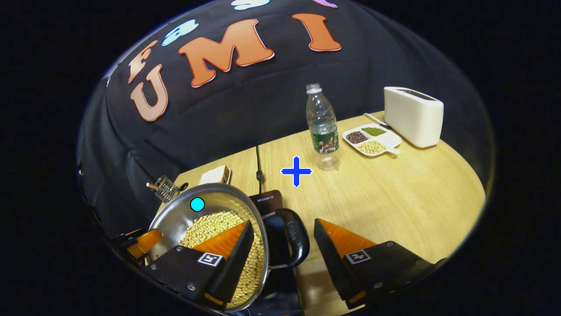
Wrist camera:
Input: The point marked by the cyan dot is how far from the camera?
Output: 21.7 cm
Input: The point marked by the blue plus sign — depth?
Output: 36.8 cm
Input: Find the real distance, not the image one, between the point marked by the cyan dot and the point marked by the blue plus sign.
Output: 25.6 cm
